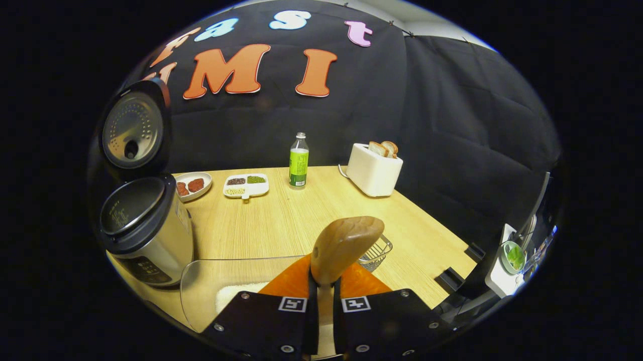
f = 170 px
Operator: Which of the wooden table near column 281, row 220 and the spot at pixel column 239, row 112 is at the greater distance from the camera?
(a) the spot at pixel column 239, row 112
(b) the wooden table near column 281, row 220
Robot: (a) the spot at pixel column 239, row 112
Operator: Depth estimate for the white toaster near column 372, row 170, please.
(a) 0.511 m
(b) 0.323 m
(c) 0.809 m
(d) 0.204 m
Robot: (a) 0.511 m
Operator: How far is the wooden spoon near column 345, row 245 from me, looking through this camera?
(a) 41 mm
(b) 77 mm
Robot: (b) 77 mm
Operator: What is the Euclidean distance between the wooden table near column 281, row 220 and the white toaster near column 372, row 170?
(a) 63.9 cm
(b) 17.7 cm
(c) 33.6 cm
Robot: (c) 33.6 cm
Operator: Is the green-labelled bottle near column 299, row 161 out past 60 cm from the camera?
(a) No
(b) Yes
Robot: (a) No
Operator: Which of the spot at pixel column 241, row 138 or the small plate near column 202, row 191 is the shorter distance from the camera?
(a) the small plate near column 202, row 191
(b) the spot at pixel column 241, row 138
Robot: (a) the small plate near column 202, row 191
